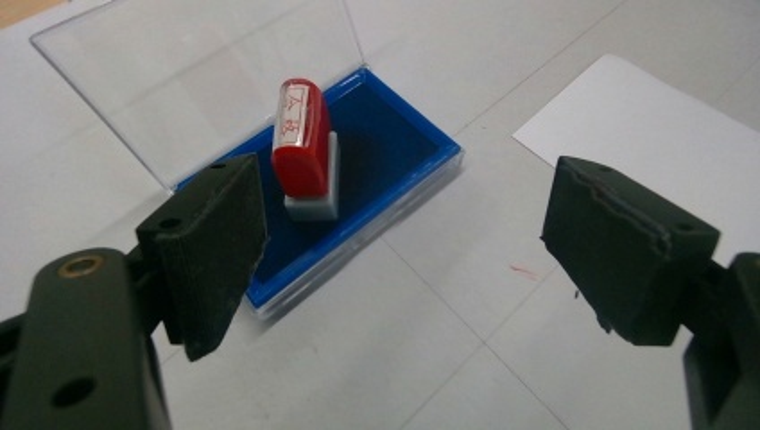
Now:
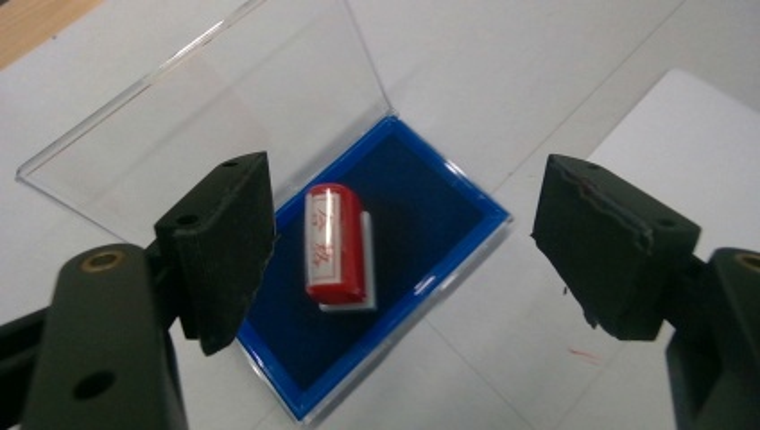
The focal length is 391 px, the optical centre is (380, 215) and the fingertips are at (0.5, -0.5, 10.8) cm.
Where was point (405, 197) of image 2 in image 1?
[371, 131]
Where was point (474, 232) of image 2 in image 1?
[429, 160]
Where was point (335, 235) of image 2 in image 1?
[302, 113]
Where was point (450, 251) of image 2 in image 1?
[407, 174]
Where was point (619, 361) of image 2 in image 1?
[554, 277]
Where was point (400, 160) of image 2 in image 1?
[370, 102]
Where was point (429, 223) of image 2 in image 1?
[390, 151]
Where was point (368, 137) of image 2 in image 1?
[343, 84]
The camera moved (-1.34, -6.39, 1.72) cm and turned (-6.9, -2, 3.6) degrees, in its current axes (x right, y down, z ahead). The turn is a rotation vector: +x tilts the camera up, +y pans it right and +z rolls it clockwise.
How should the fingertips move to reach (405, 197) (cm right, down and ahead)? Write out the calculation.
Same point in image 1: (371, 131)
Lens distortion: small
With the camera's turn undone = (371, 131) rotated by (6.9, 2, -3.6) degrees = (378, 81)
Disparity in y = 81 − 197 = -116 px
Pixels from centre = 81 − 215 = -134 px
Depth = (focal length × move down − pixels from centre × move ahead) ÷ disparity = (391 × (-6.39) − (-134) × 1.72) ÷ (-116) = (-2498.49 − (-230.48)) ÷ (-116) = -2268.01 ÷ (-116) = 19.6 cm
Right of the camera = (x − centre x) × depth ÷ focal length = (405 − 380) × 19.6 ÷ 391 = 1.3 cm
Down from the camera = (y − centre y) × depth ÷ focal length = (197 − 215) × 19.6 ÷ 391 = -0.9 cm
Offset = (right, down, depth) − fingertips = (1.3, -0.9, 19.6) − (0.5, -0.5, 10.8) = (0.8, -0.4, 8.8) cm
If I closed now, would that point be between the fingertips? no
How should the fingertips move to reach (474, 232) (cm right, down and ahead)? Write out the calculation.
Same point in image 1: (429, 160)
Lens distortion: small
With the camera's turn undone = (429, 160) rotated by (6.9, 2, -3.6) degrees = (439, 107)
Disparity in y = 107 − 232 = -125 px
Pixels from centre = 107 − 215 = -108 px
Depth = (focal length × move down − pixels from centre × move ahead) ÷ disparity = (391 × (-6.39) − (-108) × 1.72) ÷ (-125) = (-2498.49 − (-185.76)) ÷ (-125) = -2312.73 ÷ (-125) = 18.5 cm
Right of the camera = (x − centre x) × depth ÷ focal length = (474 − 380) × 18.5 ÷ 391 = 4.4 cm
Down from the camera = (y − centre y) × depth ÷ focal length = (232 − 215) × 18.5 ÷ 391 = 0.8 cm
Offset = (right, down, depth) − fingertips = (4.4, 0.8, 18.5) − (0.5, -0.5, 10.8) = (3.9, 1.3, 7.7) cm
If I closed now, would that point be between the fingertips? no
